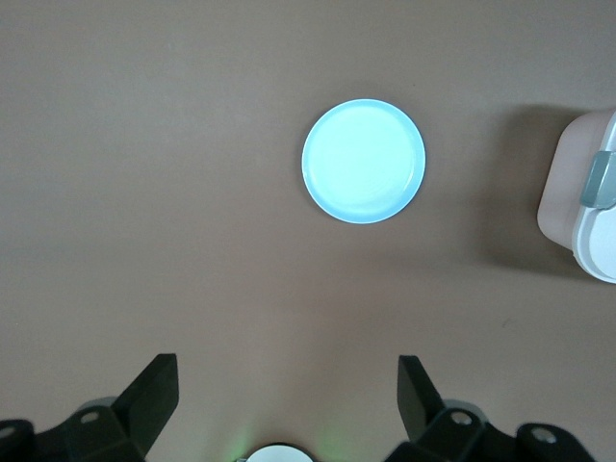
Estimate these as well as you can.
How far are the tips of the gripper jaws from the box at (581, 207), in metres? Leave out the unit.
0.449
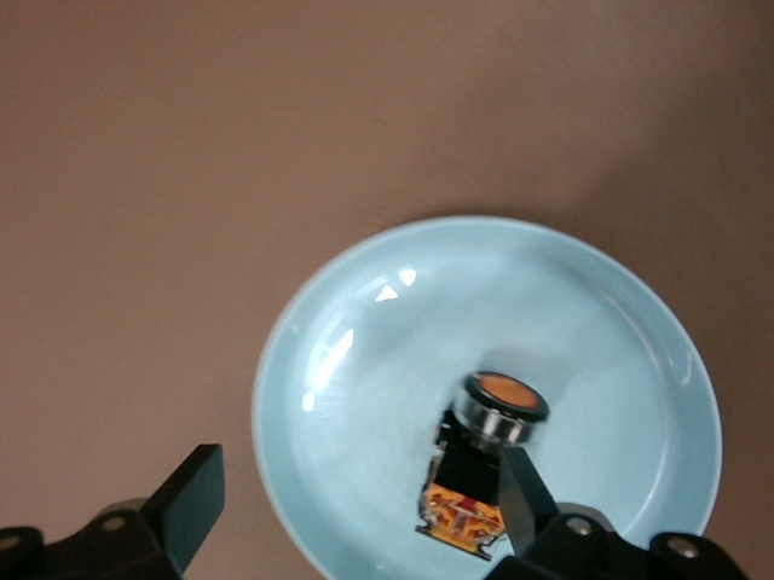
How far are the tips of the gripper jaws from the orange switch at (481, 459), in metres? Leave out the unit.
0.049
